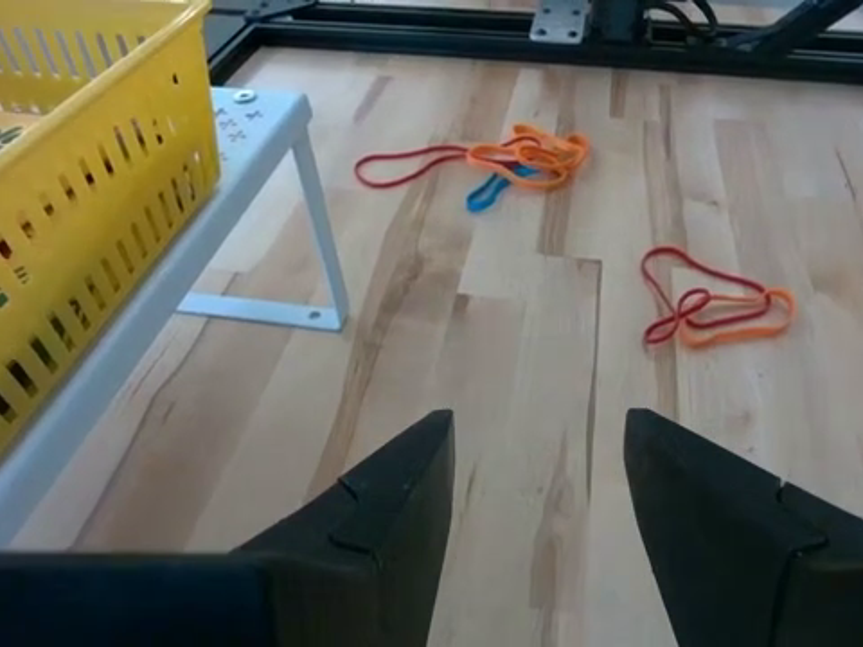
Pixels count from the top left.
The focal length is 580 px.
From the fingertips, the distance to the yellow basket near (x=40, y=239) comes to twelve centimetres.
